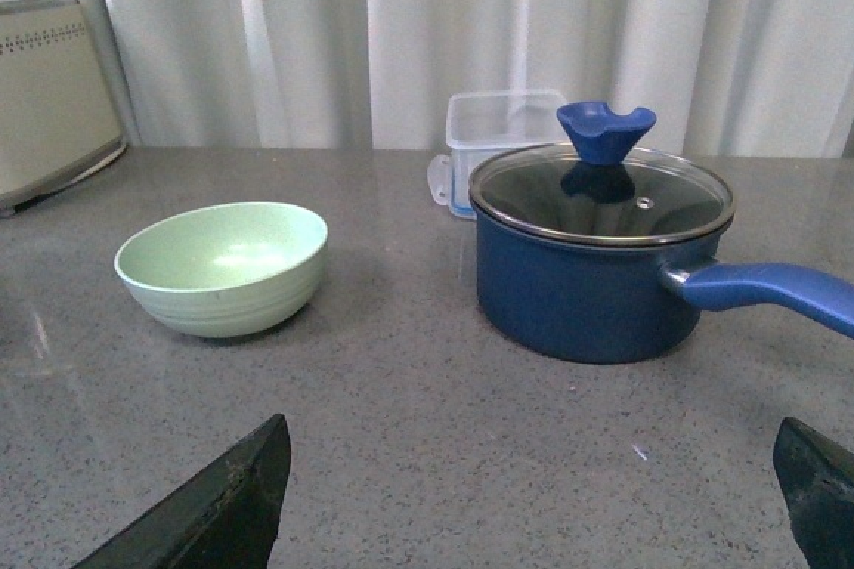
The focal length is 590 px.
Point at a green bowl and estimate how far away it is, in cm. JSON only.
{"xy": [228, 269], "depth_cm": 43.2}
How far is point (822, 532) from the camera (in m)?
0.088
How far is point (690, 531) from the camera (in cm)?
25.8
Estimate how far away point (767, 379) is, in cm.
34.9
